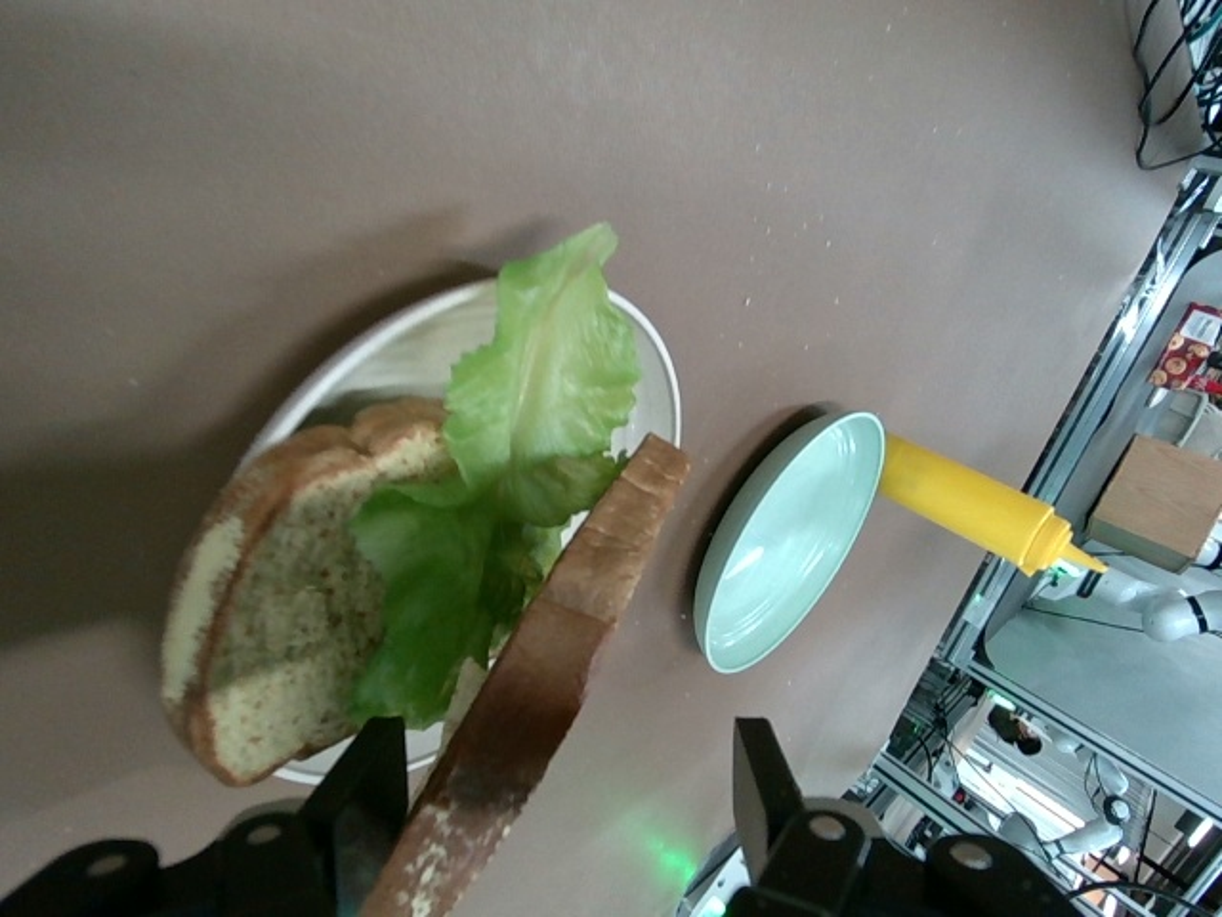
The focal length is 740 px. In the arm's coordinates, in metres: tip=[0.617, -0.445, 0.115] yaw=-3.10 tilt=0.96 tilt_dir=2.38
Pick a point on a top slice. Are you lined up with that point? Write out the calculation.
Top slice: at (543, 669)
Going straight down, the gripper lands at: (387, 570)
Gap right in the picture: about -0.001 m
Gap up in the picture: about 0.027 m, after correcting for the viewing angle (in raw pixels, the point is below the landing spot)
Picture right, in the arm's axes = (cos(yaw), sin(yaw)) = (cos(-3.10), sin(-3.10)) = (-0.999, -0.042)
Picture up, in the arm's axes = (-sin(yaw), cos(yaw)) = (0.042, -0.999)
Move = gap right * picture right + gap up * picture up = -0.001 * (-0.999, -0.042) + 0.027 * (0.042, -0.999) = (0.002, -0.027) m
Goal = tip + move = (0.617, -0.445) + (0.002, -0.027) = (0.619, -0.472) m
Distance to move = sqrt(0.002^2 + (-0.027)^2) = 0.027 m
Lined up (within 0.02 m)? 0.027 >= 0.02, so no
